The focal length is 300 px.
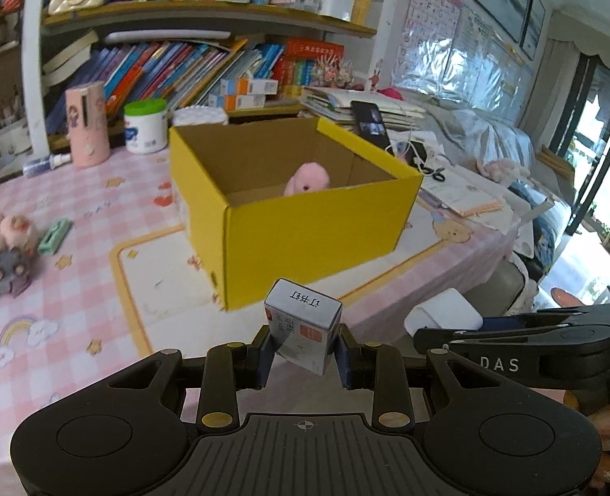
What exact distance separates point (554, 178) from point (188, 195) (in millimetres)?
3551

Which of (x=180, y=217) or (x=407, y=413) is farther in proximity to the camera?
(x=180, y=217)

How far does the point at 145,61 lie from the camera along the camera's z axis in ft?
1.80

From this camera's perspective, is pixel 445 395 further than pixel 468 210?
No

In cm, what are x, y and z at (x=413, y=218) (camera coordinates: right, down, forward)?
(18.5, -5.2, 49.5)

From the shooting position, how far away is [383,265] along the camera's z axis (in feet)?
1.25

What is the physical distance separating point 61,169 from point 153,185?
255mm

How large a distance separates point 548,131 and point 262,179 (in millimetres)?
3891

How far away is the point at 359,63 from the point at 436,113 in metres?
0.62

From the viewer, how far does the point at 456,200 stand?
56.2 centimetres

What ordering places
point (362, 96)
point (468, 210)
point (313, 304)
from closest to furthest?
point (313, 304) < point (468, 210) < point (362, 96)

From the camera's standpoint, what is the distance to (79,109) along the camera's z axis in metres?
0.40

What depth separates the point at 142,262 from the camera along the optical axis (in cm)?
31.3

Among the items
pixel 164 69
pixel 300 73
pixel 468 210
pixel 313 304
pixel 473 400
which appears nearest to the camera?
pixel 473 400

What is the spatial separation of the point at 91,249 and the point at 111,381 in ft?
1.07

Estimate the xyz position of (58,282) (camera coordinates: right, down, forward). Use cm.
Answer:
(-28.5, 3.7, 26.1)

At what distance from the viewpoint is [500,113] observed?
2240 mm

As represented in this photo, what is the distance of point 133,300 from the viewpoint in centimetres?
27.0

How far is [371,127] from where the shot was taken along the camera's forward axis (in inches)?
25.42

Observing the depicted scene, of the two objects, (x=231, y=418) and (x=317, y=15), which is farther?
(x=317, y=15)

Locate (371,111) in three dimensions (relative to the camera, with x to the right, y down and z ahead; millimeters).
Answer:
(157, -327, 659)

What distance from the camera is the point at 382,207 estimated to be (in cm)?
32.1

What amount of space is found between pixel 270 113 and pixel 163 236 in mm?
551
